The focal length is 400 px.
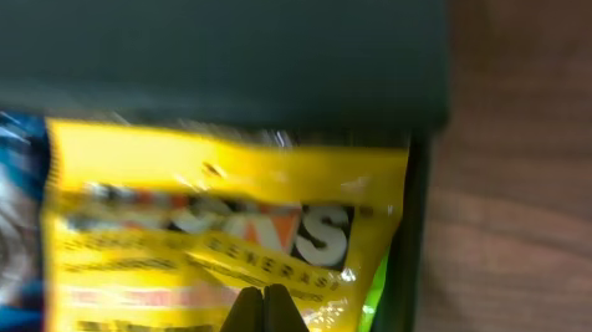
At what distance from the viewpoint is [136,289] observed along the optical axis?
13.3 centimetres

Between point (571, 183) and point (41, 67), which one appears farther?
point (571, 183)

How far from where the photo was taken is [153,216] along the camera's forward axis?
0.136 meters

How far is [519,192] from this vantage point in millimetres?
174

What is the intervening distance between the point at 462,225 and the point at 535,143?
1.73 inches

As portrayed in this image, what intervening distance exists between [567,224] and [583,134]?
36 mm

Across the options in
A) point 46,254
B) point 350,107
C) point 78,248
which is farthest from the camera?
point 46,254

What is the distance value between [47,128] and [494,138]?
18.1cm

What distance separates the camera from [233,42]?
105mm

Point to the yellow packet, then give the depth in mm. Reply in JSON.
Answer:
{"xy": [174, 234], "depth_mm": 136}

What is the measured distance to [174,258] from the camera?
0.134m

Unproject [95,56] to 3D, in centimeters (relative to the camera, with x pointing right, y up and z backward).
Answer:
(-5.5, 3.0, -10.5)

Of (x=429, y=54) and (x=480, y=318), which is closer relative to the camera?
(x=429, y=54)

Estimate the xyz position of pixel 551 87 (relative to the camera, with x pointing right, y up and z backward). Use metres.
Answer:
(0.102, 0.031, -0.171)

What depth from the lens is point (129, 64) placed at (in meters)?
0.104

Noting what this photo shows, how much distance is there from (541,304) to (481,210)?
0.149 feet

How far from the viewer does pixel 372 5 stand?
107mm

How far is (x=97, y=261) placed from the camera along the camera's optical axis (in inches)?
5.23
